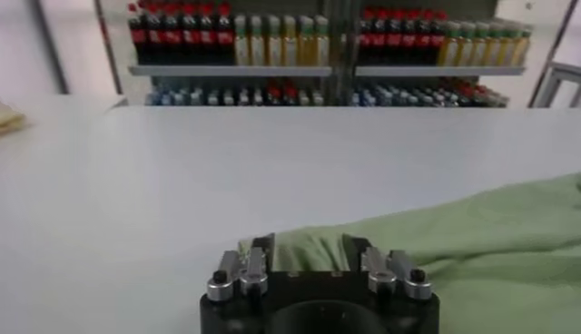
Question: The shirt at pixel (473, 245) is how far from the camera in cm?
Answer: 26.2 centimetres

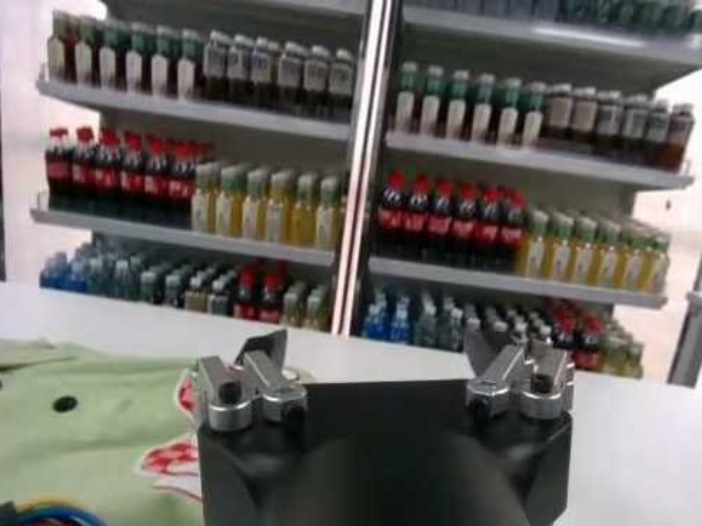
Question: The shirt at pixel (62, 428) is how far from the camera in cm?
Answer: 33.8 centimetres

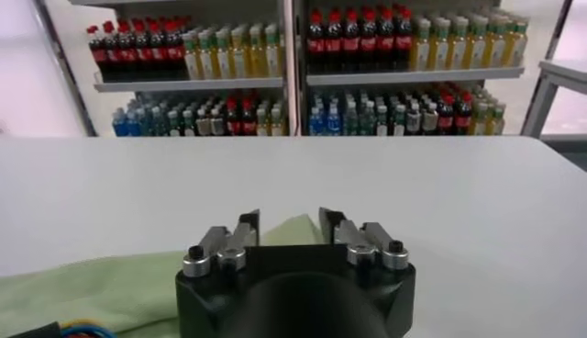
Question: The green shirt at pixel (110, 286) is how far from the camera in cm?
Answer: 28.5 centimetres

